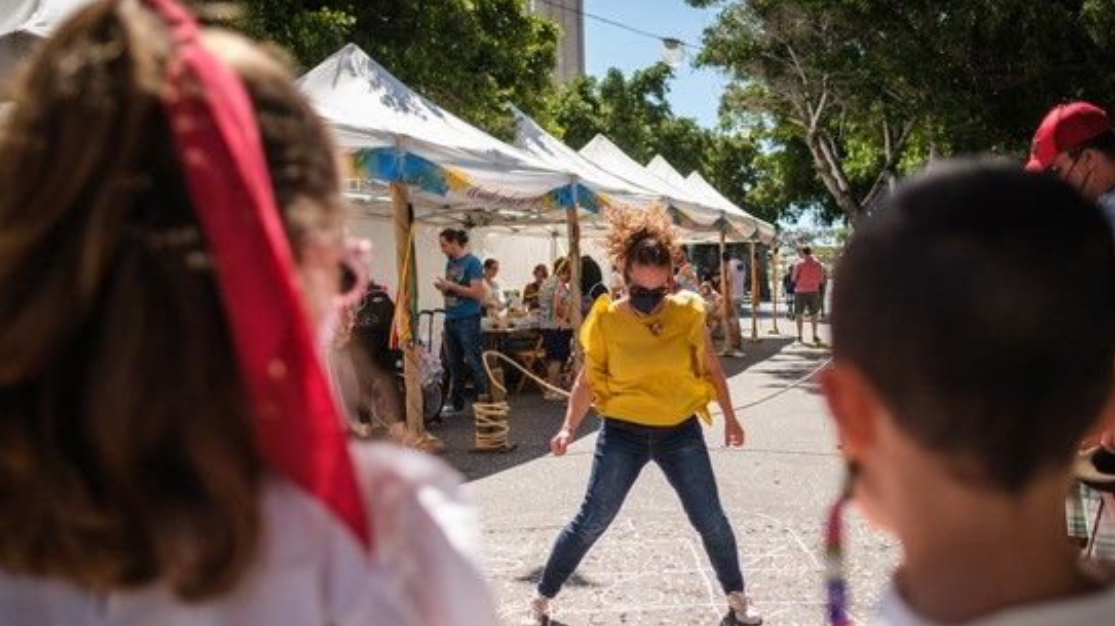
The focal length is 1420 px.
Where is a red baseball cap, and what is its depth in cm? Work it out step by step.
Pixel: (1066, 132)
Edges: (1027, 159), (1099, 107)
Size in the image = sqrt((1099 - 1027)^2 + (159 - 107)^2) = 89 px
Real size ≈ 18.1 cm
Distance = focal length * real size / size in the image = 1420 * 18.1 / 89 = 288.8 cm
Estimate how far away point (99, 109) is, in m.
1.439
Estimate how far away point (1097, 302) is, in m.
1.467
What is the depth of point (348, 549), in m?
1.477
